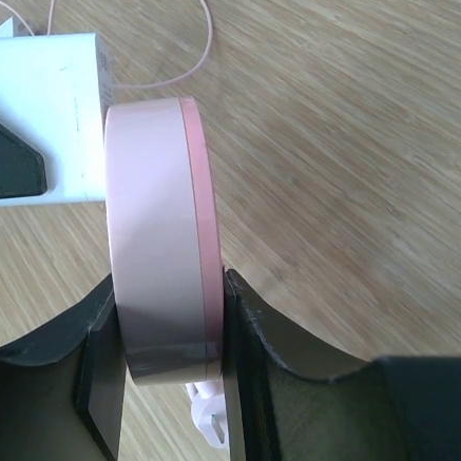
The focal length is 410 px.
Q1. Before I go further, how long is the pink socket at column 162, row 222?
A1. About 84 millimetres.

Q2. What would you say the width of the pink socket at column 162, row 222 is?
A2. About 27 millimetres.

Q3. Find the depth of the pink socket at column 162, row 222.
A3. About 104 millimetres.

